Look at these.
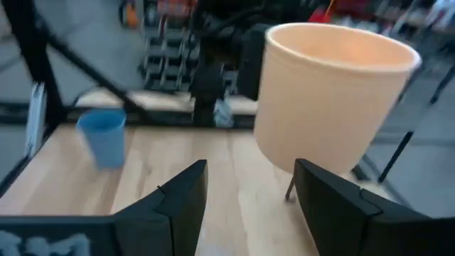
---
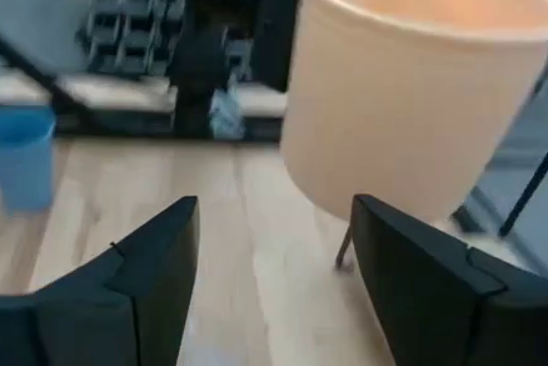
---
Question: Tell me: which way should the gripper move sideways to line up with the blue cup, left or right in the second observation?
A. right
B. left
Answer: B

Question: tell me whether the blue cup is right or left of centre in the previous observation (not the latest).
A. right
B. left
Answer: B

